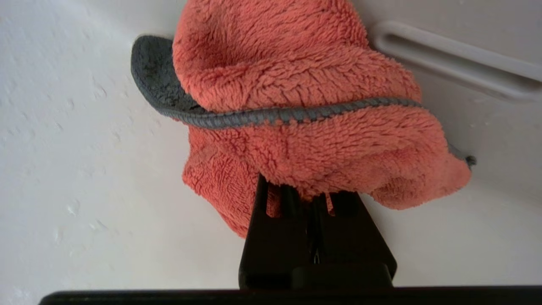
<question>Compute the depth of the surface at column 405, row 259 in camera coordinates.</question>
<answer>204 mm</answer>
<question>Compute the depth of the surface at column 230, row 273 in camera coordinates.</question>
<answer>235 mm</answer>
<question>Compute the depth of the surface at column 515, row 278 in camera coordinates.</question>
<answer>194 mm</answer>
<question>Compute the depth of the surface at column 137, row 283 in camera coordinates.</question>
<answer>237 mm</answer>
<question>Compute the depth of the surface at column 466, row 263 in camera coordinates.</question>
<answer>197 mm</answer>
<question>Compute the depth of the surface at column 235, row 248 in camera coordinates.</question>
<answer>239 mm</answer>
